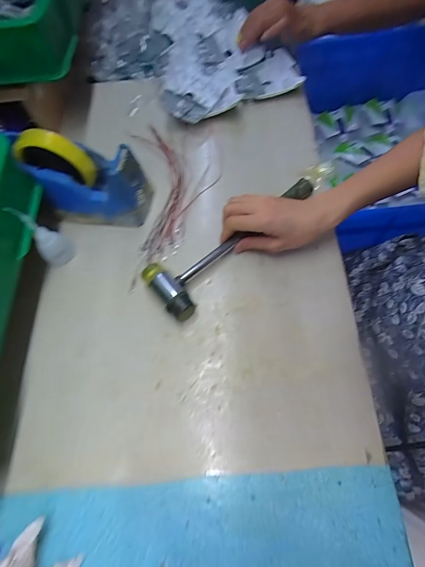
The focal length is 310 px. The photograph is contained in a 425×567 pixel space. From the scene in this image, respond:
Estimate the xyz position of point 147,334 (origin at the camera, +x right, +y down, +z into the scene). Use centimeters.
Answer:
(-8.2, 6.4, 39.0)

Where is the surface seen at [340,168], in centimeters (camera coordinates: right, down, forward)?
(30.0, -26.9, 73.4)

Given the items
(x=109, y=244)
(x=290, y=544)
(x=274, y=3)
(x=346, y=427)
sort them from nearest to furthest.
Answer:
(x=290, y=544)
(x=346, y=427)
(x=109, y=244)
(x=274, y=3)

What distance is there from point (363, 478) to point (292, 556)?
9.8 cm

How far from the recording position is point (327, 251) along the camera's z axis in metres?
0.406

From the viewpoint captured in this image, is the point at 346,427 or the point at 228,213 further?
the point at 228,213

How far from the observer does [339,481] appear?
309 mm

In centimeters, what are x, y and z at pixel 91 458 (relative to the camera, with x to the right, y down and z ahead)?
(-12.9, 18.7, 33.2)

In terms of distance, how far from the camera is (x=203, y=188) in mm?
467

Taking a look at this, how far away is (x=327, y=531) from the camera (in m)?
0.292

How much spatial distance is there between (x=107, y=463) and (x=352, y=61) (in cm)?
86.4

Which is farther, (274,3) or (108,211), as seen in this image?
(274,3)

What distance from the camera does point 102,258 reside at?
17.08 inches

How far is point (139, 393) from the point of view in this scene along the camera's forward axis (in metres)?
0.359

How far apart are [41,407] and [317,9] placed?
2.314ft

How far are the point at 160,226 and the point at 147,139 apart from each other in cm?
18.0

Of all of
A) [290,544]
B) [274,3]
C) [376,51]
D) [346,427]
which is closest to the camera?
[290,544]

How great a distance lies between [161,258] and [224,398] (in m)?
0.197

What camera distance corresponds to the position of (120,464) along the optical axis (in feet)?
1.071

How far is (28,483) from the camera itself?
32.4 centimetres

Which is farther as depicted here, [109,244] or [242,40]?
[242,40]

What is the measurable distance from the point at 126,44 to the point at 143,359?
58.6cm

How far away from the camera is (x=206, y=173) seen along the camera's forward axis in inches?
18.89
